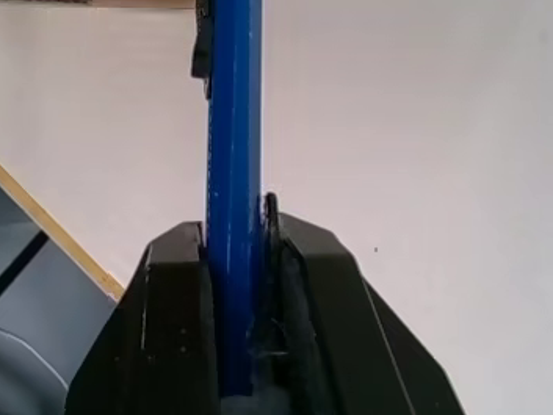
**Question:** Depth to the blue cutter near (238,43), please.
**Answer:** around 8 cm

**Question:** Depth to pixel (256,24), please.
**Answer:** around 8 cm

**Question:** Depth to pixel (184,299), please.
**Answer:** around 7 cm

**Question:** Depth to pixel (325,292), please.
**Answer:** around 7 cm

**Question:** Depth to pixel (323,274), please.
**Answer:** around 8 cm

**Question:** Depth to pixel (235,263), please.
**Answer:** around 8 cm

